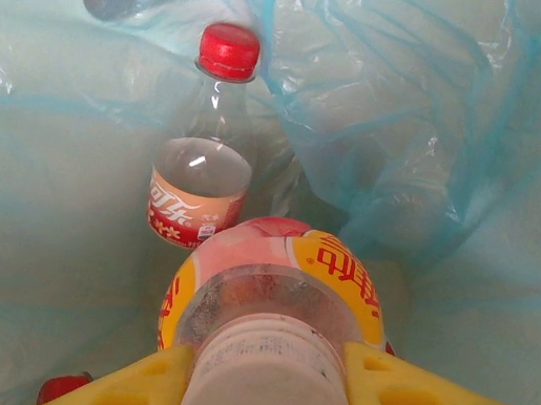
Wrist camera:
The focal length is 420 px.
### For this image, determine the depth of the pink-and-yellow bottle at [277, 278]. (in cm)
The pink-and-yellow bottle at [277, 278] lies at roughly 10.0 cm from the camera.

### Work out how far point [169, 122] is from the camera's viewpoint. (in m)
The camera is separated from point [169, 122] by 0.246 m.

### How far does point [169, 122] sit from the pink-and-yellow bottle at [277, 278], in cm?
The actual distance between the pink-and-yellow bottle at [277, 278] and point [169, 122] is close to 17.2 cm.

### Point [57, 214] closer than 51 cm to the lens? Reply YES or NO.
YES

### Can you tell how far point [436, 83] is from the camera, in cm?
The z-distance from the camera to point [436, 83] is 17.2 cm.

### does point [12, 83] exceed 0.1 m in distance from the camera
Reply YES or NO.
YES

